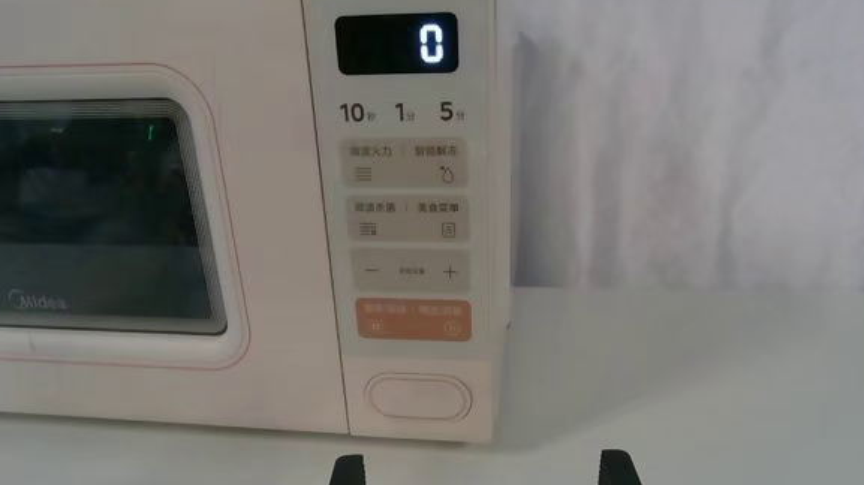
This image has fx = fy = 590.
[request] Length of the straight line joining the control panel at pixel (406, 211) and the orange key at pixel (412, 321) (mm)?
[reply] It's about 57 mm.
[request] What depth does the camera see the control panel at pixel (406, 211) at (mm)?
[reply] Roughly 276 mm.
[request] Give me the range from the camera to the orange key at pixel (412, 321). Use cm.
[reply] I'd estimate 29.7 cm.
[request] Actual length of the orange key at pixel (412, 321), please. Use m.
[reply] I'd say 0.058 m.
